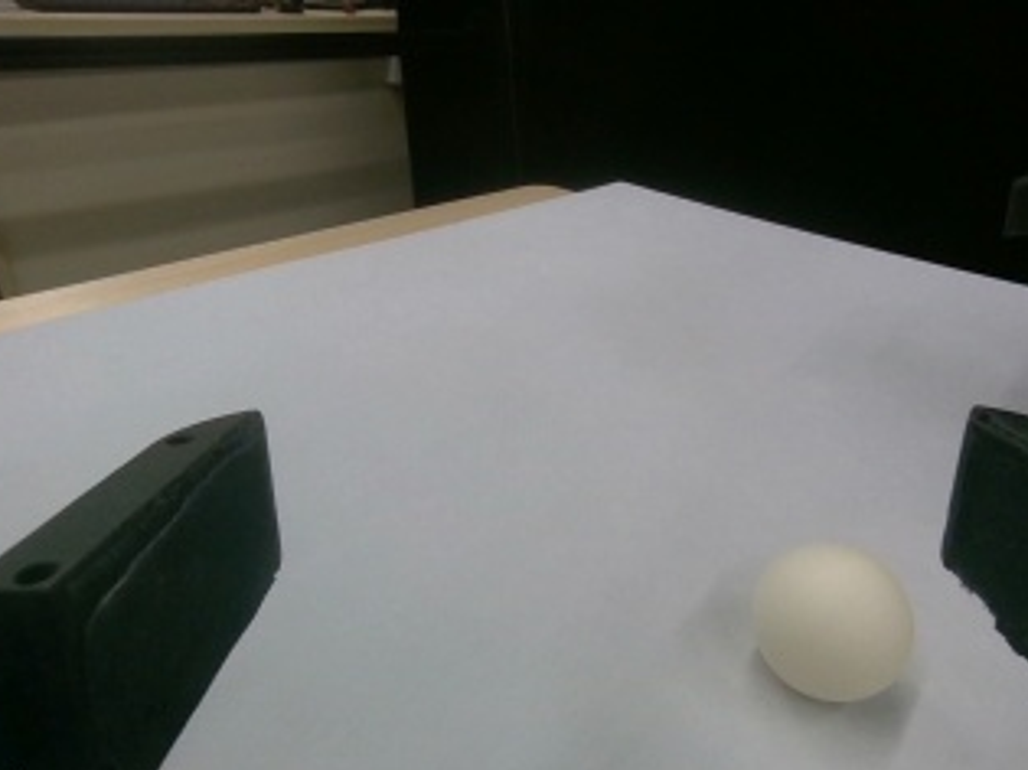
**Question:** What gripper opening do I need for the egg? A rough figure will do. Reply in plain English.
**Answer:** The real-world width of the egg is close to 39 millimetres.

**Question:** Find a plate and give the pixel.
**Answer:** The camera can't see the plate from here.

